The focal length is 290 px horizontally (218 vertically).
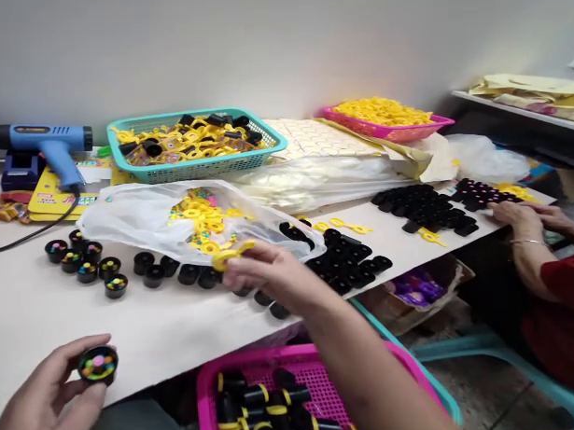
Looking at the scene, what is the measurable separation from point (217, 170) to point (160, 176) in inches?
4.80

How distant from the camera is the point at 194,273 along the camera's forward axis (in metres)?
0.461

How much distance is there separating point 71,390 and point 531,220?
41.54 inches

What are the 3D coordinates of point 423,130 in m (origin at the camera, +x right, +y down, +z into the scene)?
(0.411, -0.360, 1.064)

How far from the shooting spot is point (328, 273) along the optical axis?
561mm

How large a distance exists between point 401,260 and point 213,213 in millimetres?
403

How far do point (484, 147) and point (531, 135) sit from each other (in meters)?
0.981

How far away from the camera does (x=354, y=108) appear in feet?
3.262

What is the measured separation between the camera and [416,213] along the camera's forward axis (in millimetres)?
880

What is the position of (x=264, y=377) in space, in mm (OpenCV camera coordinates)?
(-52, 397, 623)

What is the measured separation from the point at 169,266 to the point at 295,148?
18.67 inches

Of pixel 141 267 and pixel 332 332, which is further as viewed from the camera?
pixel 141 267

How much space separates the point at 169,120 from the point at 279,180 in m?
0.339

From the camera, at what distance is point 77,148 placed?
484mm

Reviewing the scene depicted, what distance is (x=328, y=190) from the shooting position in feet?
2.381

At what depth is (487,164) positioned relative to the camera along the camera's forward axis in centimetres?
121.8

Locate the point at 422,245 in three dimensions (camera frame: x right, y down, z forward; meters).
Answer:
(0.281, 0.081, 0.803)

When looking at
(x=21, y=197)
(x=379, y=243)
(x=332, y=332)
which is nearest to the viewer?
(x=332, y=332)

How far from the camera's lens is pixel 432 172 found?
106.6 cm

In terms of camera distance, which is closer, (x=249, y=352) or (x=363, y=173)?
(x=249, y=352)

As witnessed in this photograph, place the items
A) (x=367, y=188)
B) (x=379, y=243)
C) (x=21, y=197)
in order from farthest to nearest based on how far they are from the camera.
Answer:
(x=367, y=188)
(x=379, y=243)
(x=21, y=197)

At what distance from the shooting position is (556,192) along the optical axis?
1.529 meters
